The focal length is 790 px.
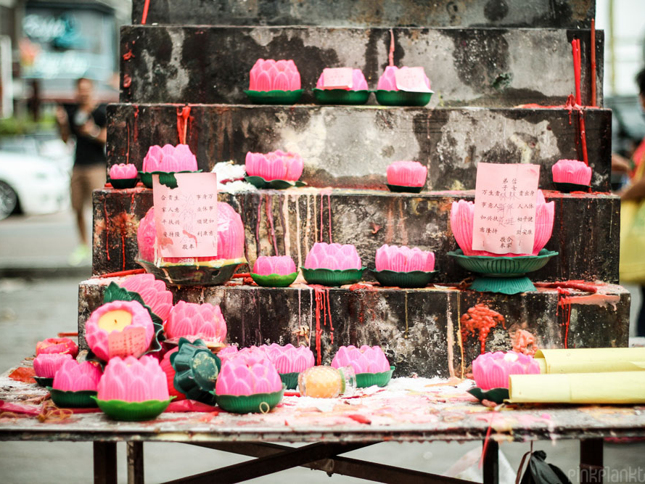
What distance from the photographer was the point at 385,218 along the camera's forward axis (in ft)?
9.91

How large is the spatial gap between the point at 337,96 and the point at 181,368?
142 cm

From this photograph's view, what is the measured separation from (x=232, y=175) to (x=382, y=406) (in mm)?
1269

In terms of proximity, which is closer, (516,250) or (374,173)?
(516,250)

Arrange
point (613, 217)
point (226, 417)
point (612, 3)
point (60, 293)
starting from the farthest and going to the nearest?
point (612, 3) > point (60, 293) > point (613, 217) > point (226, 417)

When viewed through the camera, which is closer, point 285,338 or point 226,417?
point 226,417

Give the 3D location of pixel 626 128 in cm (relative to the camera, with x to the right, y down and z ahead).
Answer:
(512, -192, 1323)

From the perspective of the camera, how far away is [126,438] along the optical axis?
2048 mm

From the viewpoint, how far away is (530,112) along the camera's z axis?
3172 millimetres

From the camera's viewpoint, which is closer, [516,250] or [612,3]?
[516,250]

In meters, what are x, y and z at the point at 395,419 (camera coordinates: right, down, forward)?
(0.20, 0.48, 2.14)

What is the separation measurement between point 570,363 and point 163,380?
1191 mm

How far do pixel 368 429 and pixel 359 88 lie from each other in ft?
5.23

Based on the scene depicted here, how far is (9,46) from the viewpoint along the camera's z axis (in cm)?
2459

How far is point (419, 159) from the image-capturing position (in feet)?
10.5

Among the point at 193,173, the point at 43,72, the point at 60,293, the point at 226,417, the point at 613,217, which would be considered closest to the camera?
the point at 226,417

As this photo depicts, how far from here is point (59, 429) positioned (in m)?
2.06

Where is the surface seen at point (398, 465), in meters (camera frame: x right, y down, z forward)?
(0.41, 1.19, 4.20)

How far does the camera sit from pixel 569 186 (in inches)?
121

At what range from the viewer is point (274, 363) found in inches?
99.8

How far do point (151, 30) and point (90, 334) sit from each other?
1643 mm

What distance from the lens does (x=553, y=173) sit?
3114mm

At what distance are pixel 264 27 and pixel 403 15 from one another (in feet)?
2.11
